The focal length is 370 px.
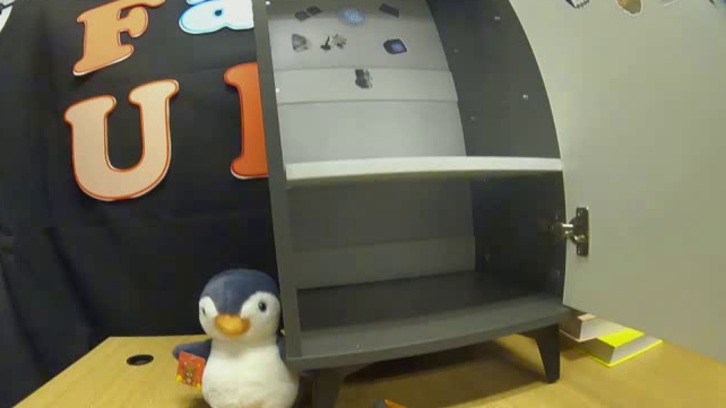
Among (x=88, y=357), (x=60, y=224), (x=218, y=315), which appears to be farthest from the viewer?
(x=60, y=224)

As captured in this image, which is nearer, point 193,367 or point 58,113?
point 193,367

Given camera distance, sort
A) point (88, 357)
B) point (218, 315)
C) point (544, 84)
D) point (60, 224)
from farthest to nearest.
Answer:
point (60, 224), point (88, 357), point (544, 84), point (218, 315)

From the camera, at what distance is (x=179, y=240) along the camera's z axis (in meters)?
0.74

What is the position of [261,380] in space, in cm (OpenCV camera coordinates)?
(-11.1, 23.4, 36.4)

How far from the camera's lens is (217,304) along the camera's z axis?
1.153 ft

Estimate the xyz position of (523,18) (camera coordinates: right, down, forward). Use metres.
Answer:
(0.247, -0.305, 0.420)

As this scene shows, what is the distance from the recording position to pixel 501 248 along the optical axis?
0.57 m

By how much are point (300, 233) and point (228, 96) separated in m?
0.44

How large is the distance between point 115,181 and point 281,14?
22.58 inches

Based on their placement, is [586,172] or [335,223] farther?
[335,223]

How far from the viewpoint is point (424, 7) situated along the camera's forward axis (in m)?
0.70

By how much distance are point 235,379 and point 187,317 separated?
1.560 feet

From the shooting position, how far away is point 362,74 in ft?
2.12

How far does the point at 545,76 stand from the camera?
1.343 ft

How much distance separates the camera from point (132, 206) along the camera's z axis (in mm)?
712

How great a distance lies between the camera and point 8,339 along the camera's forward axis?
1.623 ft

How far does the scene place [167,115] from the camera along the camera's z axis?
0.74 m

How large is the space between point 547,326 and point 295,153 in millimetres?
499

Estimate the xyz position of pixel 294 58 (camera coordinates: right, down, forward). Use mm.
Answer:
(-113, -318, 631)

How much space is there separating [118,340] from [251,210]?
0.47 meters

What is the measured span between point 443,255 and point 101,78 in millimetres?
940

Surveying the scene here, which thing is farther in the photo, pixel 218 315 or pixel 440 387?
pixel 440 387
